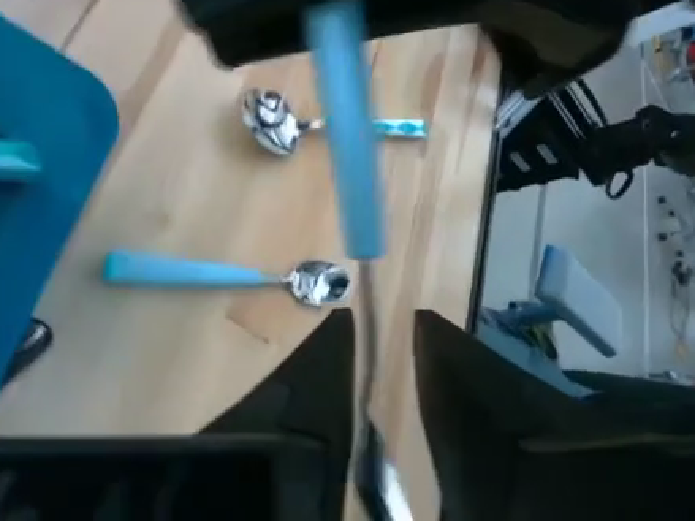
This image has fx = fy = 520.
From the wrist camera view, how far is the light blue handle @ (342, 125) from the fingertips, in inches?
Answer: 1.8
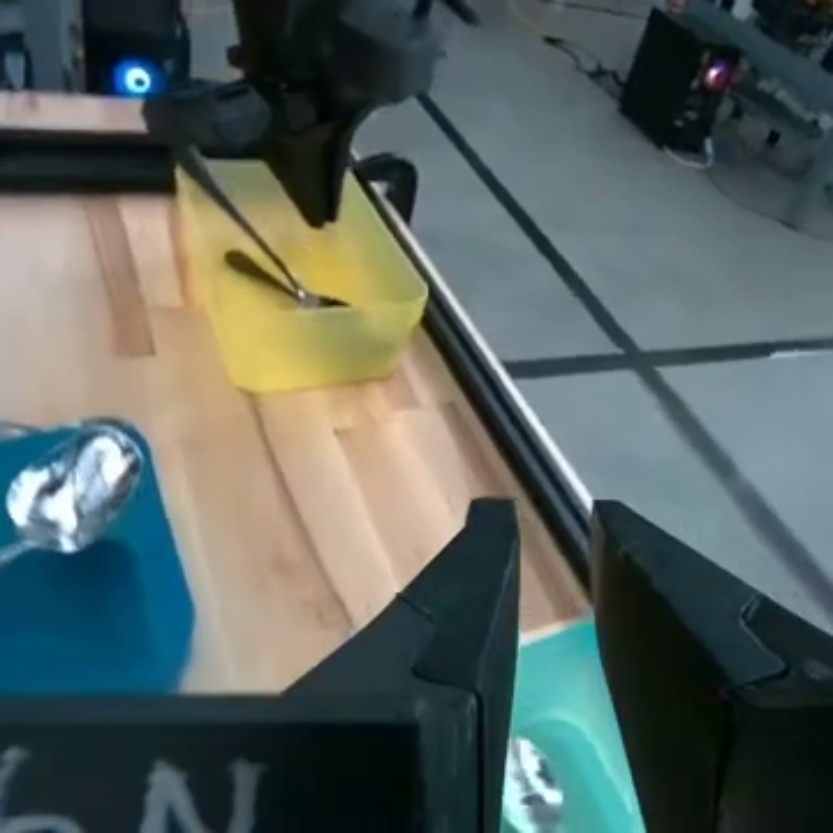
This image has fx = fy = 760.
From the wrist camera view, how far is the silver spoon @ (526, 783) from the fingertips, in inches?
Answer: 9.7
